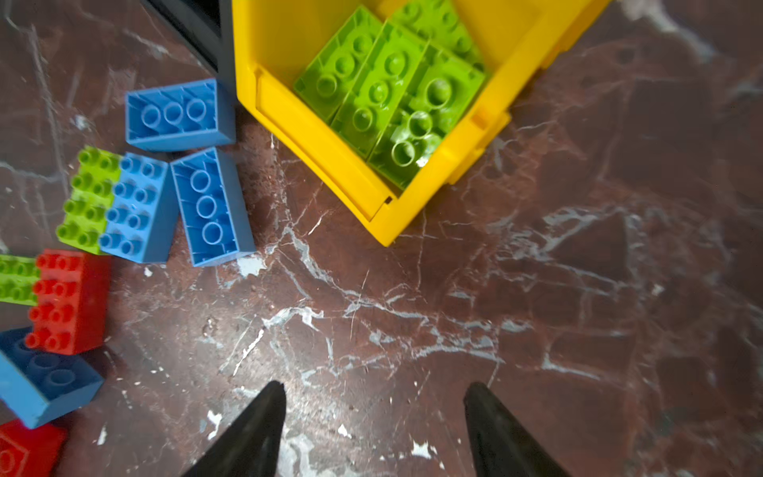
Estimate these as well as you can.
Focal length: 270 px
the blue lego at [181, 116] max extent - 7.0 cm
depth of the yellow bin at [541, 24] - 9.6 cm
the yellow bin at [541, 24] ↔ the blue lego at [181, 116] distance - 19.9 cm
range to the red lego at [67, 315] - 17.7 cm
